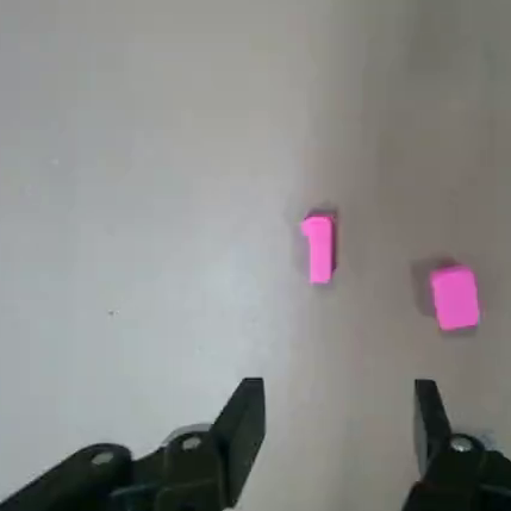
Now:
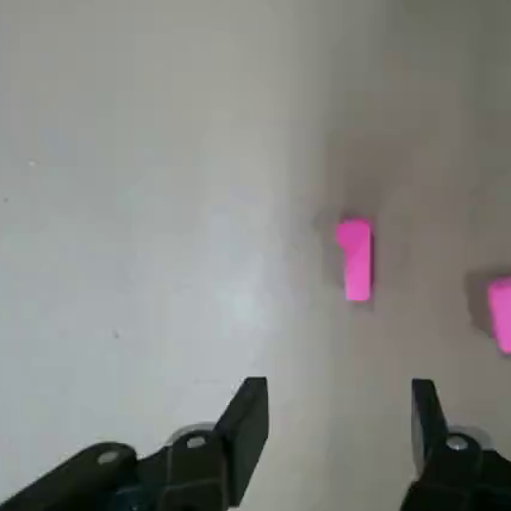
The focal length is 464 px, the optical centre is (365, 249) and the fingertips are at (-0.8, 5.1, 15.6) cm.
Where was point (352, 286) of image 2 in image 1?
[315, 271]
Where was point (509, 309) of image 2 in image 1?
[447, 293]
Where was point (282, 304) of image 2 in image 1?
[256, 288]
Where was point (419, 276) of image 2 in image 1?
[373, 264]
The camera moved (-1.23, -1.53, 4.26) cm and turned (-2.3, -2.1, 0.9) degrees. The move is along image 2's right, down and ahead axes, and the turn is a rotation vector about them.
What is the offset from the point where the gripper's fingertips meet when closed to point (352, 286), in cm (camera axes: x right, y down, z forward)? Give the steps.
In image 1: (315, 271)
Lens distortion: small
Corrected for the turn = (315, 271) rotated by (2.3, 2.1, -0.9) degrees = (332, 253)
Parallax in y = 253 - 286 = -33 px
Pixels from centre = 253 - 249 = 4 px
Depth = (focal length · move down - pixels from centre · move ahead) / parallax = (464 · (-1.53) - 4 · 4.26) / (-33) = (-709.92 - 17.04) / (-33) = -726.96 / (-33) = 22.0 cm
Right of the camera = (x - centre x) · depth / focal length = (352 - 365) · 22.0 / 464 = -0.6 cm
Down from the camera = (y - centre y) · depth / focal length = (286 - 249) · 22.0 / 464 = 1.8 cm
Offset = (right, down, depth) - fingertips = (-0.6, 1.8, 22.0) - (-0.8, 5.1, 15.6) = (0.2, -3.3, 6.4) cm
Is that point where the fingertips would close? no
